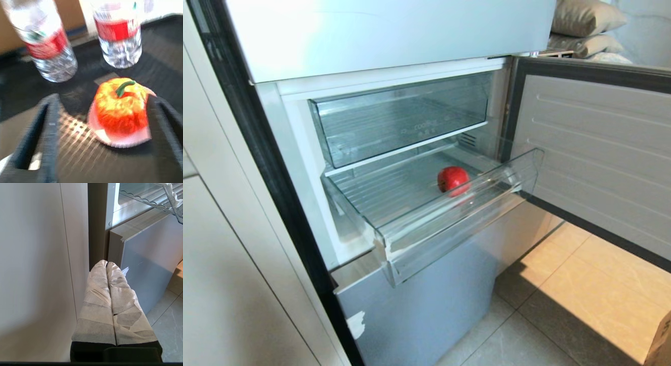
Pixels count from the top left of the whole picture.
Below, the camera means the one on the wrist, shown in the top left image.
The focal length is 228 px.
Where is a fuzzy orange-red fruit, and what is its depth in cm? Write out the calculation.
Pixel: (120, 109)
Endpoints: (121, 78), (121, 135)
Apparent size = 135 - 78 = 57 px
Physical size ≈ 8.2 cm
Depth = focal length * physical size / apparent size = 228 * 8.2 / 57 = 32.8 cm
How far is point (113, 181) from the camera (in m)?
0.30
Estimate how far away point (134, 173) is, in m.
0.30
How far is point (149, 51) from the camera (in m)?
0.41
